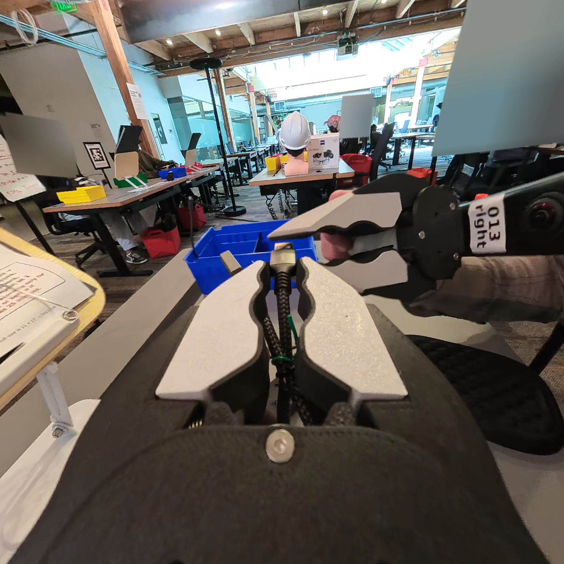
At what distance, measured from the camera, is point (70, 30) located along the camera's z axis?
4577 millimetres

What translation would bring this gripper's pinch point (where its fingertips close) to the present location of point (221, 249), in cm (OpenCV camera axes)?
(-18.3, -8.6, 57.2)

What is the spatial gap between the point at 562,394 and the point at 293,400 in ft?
5.075

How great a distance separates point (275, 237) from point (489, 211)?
0.508 feet

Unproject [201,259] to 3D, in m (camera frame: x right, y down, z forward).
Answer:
(-0.172, -0.048, 0.507)

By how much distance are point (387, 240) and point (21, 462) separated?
0.488 m

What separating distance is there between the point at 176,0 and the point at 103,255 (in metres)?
3.537

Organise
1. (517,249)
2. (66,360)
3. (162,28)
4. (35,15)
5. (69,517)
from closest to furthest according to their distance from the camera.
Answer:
(69,517) → (517,249) → (66,360) → (162,28) → (35,15)

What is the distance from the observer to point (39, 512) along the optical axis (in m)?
0.239

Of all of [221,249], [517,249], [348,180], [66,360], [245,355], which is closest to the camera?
[245,355]

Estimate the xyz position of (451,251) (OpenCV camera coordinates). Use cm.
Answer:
(13.6, -2.5, 18.9)

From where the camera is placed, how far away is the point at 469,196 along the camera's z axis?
223.0 cm

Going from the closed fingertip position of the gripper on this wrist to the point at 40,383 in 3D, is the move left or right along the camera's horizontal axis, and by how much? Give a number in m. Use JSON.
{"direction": "left", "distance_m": 0.264}

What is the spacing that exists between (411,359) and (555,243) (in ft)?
0.446

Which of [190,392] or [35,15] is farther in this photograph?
[35,15]

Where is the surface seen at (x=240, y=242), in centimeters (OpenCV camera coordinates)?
(-12.4, -11.8, 70.0)

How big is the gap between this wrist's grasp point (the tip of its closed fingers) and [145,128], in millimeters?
4860

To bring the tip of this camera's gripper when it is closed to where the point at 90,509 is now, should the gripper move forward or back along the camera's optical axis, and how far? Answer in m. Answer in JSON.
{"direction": "back", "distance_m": 0.102}

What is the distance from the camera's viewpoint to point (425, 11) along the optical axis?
4.960m

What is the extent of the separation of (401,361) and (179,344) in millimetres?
69

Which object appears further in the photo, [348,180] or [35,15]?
[35,15]

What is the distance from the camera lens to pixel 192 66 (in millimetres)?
2937

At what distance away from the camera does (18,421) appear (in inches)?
13.41

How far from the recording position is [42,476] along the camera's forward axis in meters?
0.270

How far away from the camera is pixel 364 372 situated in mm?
68

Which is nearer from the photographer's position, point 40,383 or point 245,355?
point 245,355

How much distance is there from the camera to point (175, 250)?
8.926ft
